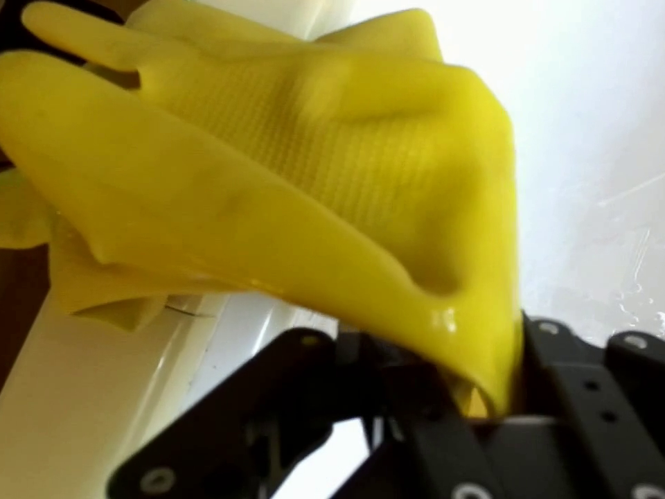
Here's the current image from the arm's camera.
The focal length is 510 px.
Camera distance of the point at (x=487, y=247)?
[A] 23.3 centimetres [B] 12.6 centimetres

B

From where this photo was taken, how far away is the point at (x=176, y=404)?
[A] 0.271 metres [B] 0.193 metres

B

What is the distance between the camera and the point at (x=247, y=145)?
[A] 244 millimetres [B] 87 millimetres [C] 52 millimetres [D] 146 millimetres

D

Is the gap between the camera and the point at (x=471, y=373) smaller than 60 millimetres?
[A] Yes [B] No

B

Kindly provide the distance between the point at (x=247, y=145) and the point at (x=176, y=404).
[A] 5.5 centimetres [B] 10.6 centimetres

B

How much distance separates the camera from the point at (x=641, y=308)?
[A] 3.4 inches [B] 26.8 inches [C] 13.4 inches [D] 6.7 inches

C

